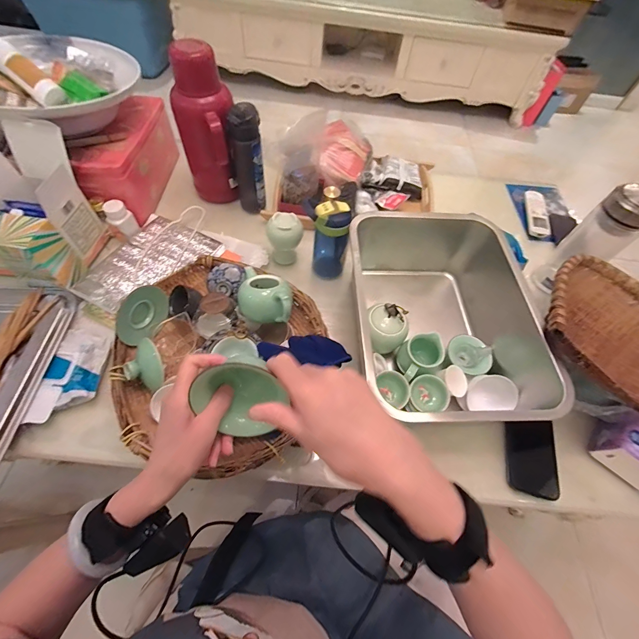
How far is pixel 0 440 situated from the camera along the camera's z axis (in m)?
0.470

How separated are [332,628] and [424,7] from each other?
2.995 meters

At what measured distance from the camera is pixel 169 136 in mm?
825

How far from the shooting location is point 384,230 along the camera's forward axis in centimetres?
63.8

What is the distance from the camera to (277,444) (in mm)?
418

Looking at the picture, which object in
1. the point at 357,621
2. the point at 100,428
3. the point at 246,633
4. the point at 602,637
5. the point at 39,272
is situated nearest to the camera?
the point at 246,633

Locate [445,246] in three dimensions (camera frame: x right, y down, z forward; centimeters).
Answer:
(26.6, -15.3, 66.8)

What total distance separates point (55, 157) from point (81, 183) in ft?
0.179

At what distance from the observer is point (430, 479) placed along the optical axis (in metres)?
0.225

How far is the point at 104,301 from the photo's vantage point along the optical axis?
0.594 m

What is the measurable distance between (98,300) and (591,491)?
93.1 centimetres

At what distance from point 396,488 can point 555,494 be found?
1.512ft

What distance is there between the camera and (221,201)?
816 mm

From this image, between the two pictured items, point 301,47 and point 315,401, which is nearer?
point 315,401

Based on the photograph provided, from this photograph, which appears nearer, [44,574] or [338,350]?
[44,574]

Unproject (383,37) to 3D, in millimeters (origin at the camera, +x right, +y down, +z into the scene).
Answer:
(451, -1974, 2213)

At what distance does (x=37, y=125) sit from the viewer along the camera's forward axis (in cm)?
54.6

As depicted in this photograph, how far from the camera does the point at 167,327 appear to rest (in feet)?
1.749

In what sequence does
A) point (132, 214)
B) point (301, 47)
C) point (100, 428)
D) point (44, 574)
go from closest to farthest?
point (44, 574)
point (100, 428)
point (132, 214)
point (301, 47)

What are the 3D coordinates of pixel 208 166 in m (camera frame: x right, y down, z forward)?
(-0.263, -0.362, 0.748)

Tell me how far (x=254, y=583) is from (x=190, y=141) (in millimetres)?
832

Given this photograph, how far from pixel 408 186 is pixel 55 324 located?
836 millimetres

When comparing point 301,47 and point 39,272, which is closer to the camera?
point 39,272
